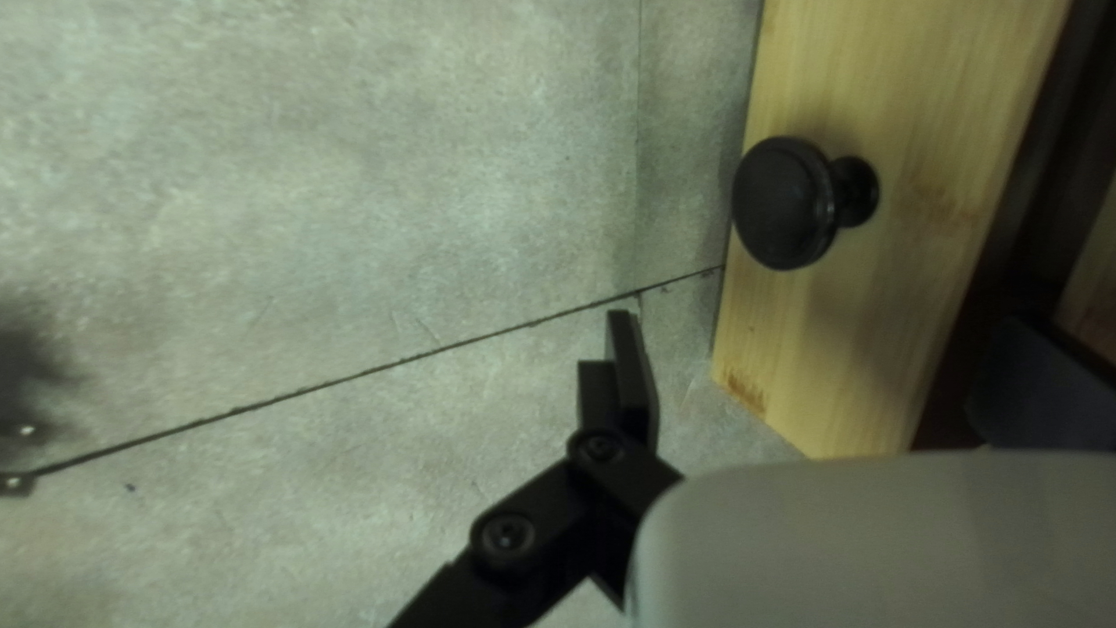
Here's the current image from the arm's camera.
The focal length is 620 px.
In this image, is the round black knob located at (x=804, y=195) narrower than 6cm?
yes
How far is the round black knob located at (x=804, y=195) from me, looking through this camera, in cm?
13.3cm
